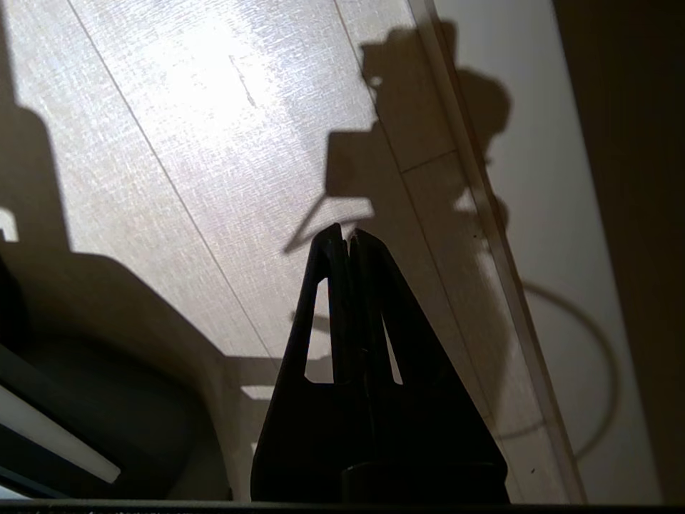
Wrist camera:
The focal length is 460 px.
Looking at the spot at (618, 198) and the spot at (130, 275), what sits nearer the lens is the spot at (618, 198).
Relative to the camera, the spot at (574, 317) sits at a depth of 16.9 inches.
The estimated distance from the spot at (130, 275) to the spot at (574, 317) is 16.9 inches.
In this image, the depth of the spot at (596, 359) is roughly 17.8 inches.
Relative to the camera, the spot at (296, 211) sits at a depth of 17.7 inches.
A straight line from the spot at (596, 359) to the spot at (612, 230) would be 5.2 inches long.
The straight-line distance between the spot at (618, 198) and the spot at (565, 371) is 6.8 inches.
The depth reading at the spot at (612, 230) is 15.6 inches.
